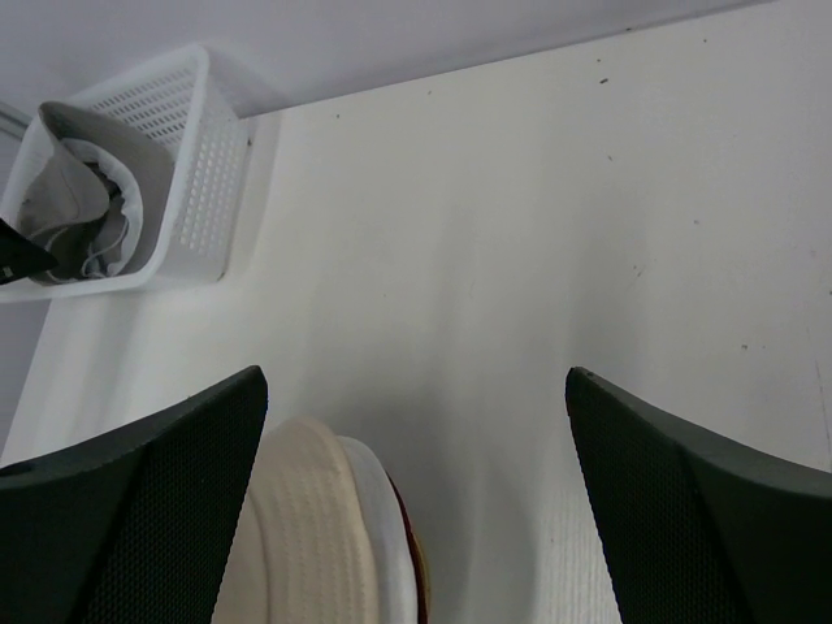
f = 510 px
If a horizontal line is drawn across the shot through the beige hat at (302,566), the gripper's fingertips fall above it.
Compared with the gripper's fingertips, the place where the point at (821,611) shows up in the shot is lower.
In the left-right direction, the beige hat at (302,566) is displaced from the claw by 5.2 centimetres left.
